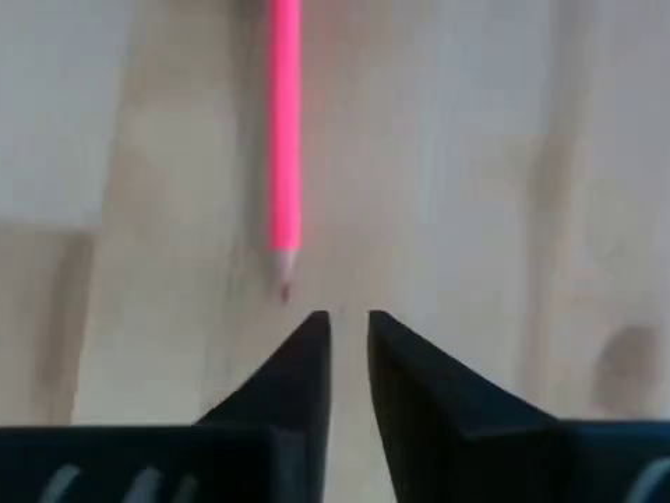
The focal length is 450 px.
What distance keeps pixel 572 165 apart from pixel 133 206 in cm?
11.7

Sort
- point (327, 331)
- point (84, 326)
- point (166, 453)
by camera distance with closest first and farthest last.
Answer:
1. point (166, 453)
2. point (327, 331)
3. point (84, 326)

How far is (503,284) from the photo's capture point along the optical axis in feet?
0.40

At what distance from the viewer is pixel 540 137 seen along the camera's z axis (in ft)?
0.40

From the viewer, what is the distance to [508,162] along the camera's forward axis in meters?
0.12

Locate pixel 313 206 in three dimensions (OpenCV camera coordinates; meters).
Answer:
(-0.006, -0.012, 0.120)

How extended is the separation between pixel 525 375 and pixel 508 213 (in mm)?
43

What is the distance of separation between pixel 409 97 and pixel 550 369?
82mm

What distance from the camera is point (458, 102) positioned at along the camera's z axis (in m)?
0.12

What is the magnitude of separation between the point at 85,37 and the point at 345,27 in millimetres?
70

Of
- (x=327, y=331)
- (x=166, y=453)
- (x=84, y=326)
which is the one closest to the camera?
(x=166, y=453)

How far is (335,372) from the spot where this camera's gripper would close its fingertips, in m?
0.02

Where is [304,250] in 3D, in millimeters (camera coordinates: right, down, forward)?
(-8, 0, 120)

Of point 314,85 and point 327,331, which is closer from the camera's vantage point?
point 327,331

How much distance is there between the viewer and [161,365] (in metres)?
0.12

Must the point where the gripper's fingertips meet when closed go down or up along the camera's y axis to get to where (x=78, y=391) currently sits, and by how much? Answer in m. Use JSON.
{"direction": "down", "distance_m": 0.018}

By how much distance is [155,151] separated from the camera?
0.12 m

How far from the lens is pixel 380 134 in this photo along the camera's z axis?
12.1cm

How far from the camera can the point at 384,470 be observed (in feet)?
0.40

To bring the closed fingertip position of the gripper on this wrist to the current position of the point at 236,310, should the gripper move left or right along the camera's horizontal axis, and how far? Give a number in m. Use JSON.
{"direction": "left", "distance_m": 0.031}

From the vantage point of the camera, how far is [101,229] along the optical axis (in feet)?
0.38

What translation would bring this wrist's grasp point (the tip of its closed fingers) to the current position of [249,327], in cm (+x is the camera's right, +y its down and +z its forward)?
(-2.8, 0.1, 0.9)

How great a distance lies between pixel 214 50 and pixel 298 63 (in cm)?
2.3

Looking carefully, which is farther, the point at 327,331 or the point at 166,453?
the point at 327,331

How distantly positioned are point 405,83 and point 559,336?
79 mm

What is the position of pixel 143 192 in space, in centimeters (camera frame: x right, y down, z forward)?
(-5.1, -1.6, 11.8)

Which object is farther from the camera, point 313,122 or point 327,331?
point 313,122
